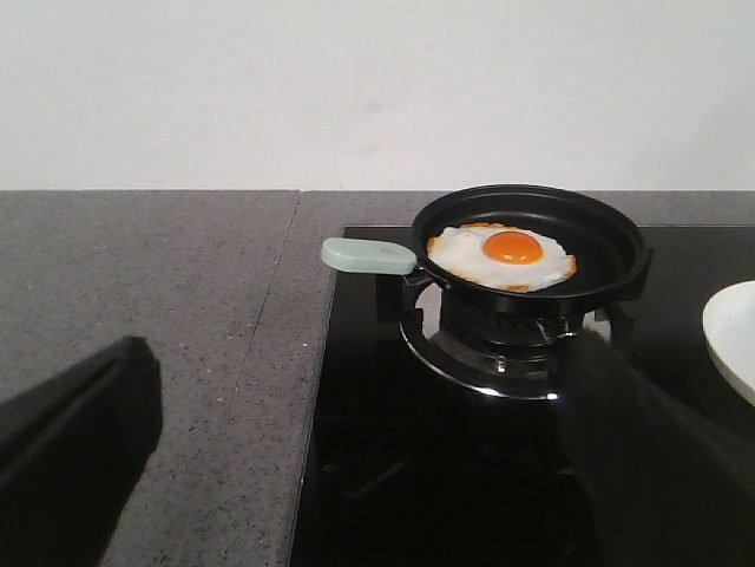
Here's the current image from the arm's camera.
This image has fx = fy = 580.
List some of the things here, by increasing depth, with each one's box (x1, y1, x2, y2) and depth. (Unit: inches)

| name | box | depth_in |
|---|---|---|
| black gas stove | [290, 227, 755, 567] | 14.0 |
| fried egg | [427, 223, 577, 292] | 16.8 |
| black frying pan | [407, 184, 651, 317] | 17.3 |

